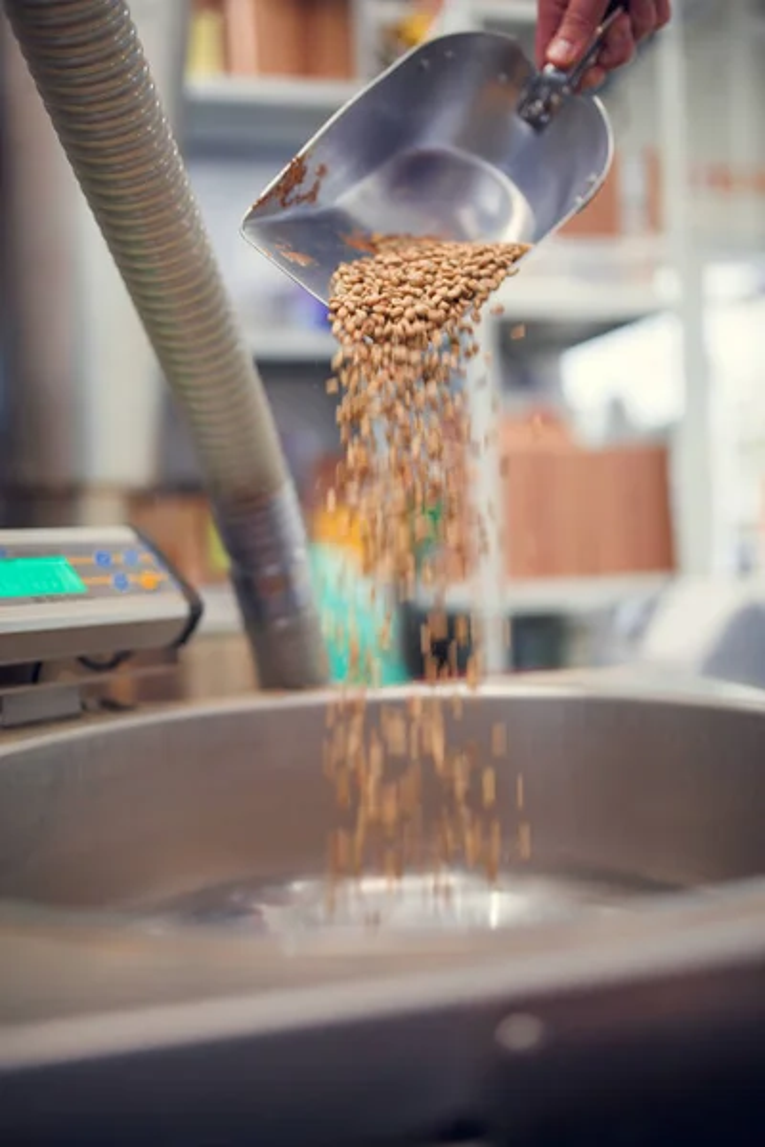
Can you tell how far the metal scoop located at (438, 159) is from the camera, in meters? 0.864 m
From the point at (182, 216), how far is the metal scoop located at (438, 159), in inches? 7.9 in
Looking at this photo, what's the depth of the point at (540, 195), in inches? 33.8 in
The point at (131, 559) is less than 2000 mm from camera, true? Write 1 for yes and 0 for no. 1
